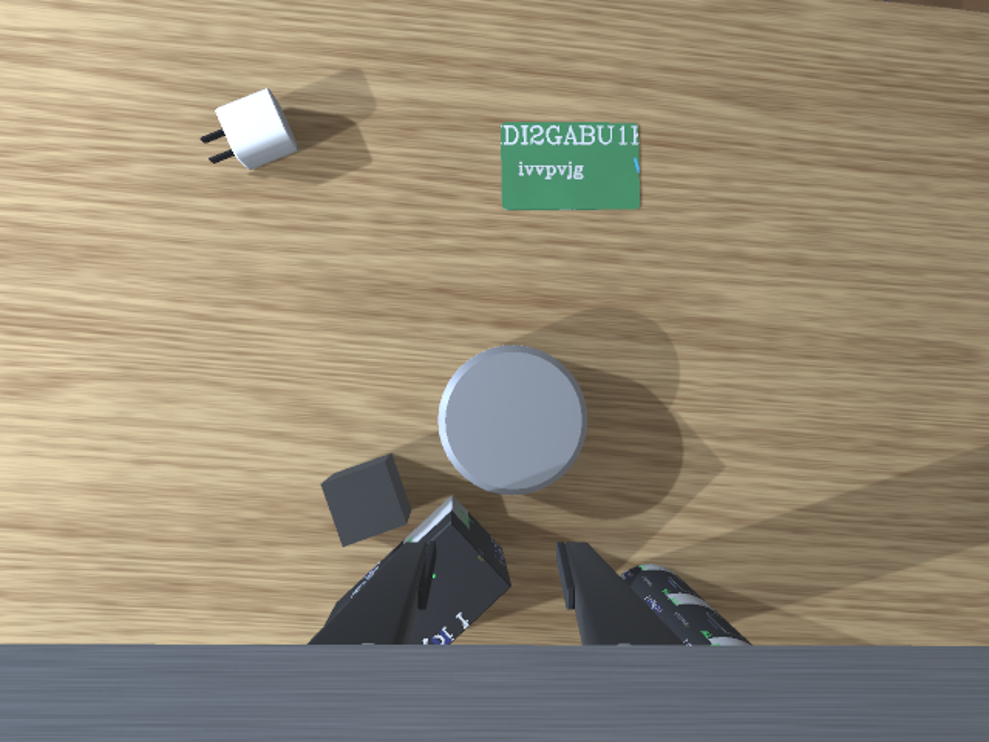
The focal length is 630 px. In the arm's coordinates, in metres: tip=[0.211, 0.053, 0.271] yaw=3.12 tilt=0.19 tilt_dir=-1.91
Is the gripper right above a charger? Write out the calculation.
Charger: pixel (254, 130)
Where the gripper would land: (473, 444)
Offset right in the image ≈ -0.123 m
Offset up in the image ≈ 0.175 m
Image right, in the arm's axes = (cos(yaw), sin(yaw)) = (cos(3.12), sin(3.12)) = (-1.000, 0.022)
Image up, in the arm's axes = (-sin(yaw), cos(yaw)) = (-0.022, -1.000)
Move = offset right · image right + offset up · image up = -0.123 · (-1.000, 0.022) + 0.175 · (-0.022, -1.000) = (0.119, -0.178) m
Target = tip + move = (0.211, 0.053) + (0.119, -0.178) = (0.330, -0.125) m
Length of the move = √(0.119² + (-0.178)²) = 0.214 m
Lined up (within 0.02 m)? 0.214 ≥ 0.02, so no
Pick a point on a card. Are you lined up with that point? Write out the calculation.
Card: pixel (569, 166)
Where the gripper would land: (473, 444)
Offset right in the image ≈ 0.059 m
Offset up in the image ≈ 0.168 m
Image right, in the arm's axes = (cos(yaw), sin(yaw)) = (cos(3.12), sin(3.12)) = (-1.000, 0.022)
Image up, in the arm's axes = (-sin(yaw), cos(yaw)) = (-0.022, -1.000)
Move = offset right · image right + offset up · image up = 0.059 · (-1.000, 0.022) + 0.168 · (-0.022, -1.000) = (-0.063, -0.167) m
Target = tip + move = (0.211, 0.053) + (-0.063, -0.167) = (0.148, -0.114) m
Length of the move = √((-0.063)² + (-0.167)²) = 0.178 m
Lined up (within 0.02 m)? 0.178 ≥ 0.02, so no
